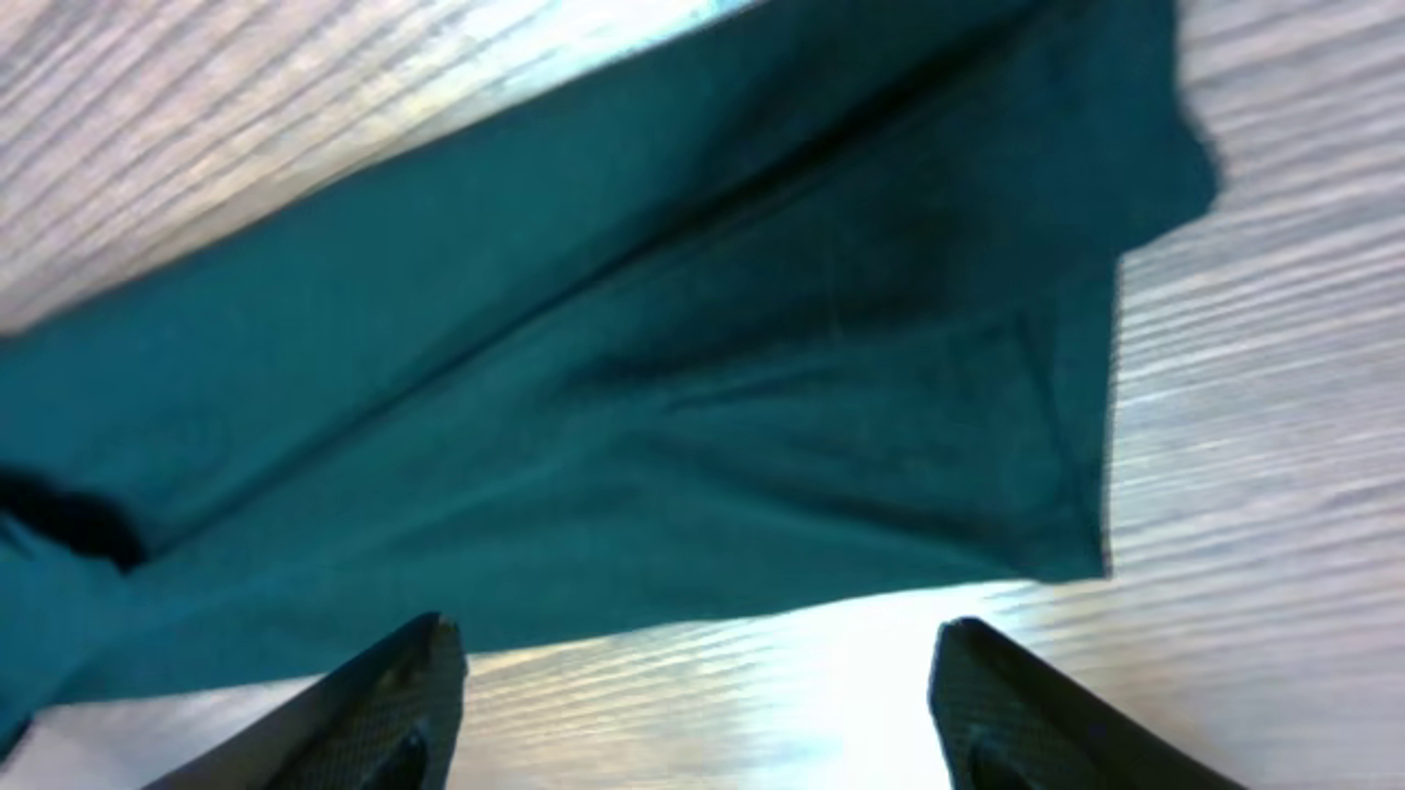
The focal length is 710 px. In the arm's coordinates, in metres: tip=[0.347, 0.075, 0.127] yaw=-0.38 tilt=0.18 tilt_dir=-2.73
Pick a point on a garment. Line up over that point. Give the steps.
Garment: pixel (650, 365)
Spot straight below the gripper: (757, 276)
Error right in the image ≈ -0.031 m
Error up in the image ≈ -0.031 m
Image right, in the arm's axes = (cos(yaw), sin(yaw)) = (cos(-0.38), sin(-0.38)) = (0.929, -0.371)
Image up, in the arm's axes = (-sin(yaw), cos(yaw)) = (0.371, 0.929)
Move = error right × image right + error up × image up = -0.031 × (0.929, -0.371) + (-0.031) × (0.371, 0.929) = (-0.040, -0.017) m
Goal = tip + move = (0.347, 0.075) + (-0.040, -0.017) = (0.307, 0.058) m
Distance to move = √((-0.040)² + (-0.017)²) = 0.043 m
Lined up to begin with (within 0.02 m)? 0.043 ≥ 0.02, so no
